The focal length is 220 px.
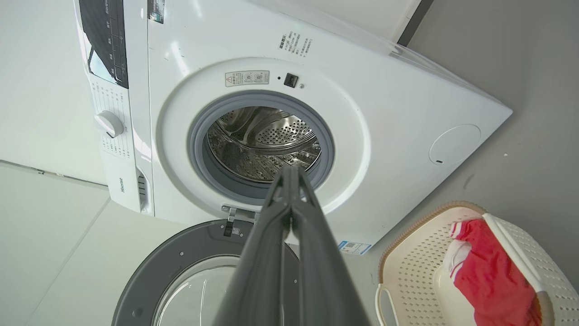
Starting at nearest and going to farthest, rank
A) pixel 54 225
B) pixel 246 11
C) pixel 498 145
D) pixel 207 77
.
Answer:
pixel 246 11
pixel 207 77
pixel 498 145
pixel 54 225

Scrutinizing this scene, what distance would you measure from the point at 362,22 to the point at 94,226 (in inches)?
59.28

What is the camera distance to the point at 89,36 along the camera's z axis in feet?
1.187

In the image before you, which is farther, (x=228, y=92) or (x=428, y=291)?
(x=428, y=291)

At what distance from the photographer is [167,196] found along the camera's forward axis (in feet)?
1.966

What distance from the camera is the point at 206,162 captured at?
22.13 inches

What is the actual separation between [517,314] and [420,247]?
0.210 m

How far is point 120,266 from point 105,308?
166 millimetres

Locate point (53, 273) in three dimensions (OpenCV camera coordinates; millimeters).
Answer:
(-978, 474, 890)

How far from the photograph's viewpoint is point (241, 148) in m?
0.931

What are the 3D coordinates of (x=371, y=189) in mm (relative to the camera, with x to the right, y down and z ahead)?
(219, 75, 578)

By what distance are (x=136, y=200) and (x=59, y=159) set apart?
1.096 metres

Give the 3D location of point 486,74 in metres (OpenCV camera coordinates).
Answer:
(0.507, -0.218, 0.548)

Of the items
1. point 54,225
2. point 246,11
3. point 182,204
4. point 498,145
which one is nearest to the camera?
point 246,11

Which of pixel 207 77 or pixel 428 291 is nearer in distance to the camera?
pixel 207 77

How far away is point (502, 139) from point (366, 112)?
0.333 metres

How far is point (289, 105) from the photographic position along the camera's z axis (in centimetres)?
44.4

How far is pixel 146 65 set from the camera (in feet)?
1.252

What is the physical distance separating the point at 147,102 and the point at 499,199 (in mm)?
746

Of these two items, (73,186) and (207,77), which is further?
(73,186)

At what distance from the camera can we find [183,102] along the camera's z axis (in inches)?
17.20

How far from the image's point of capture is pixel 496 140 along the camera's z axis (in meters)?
0.490

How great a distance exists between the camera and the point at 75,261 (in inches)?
37.10
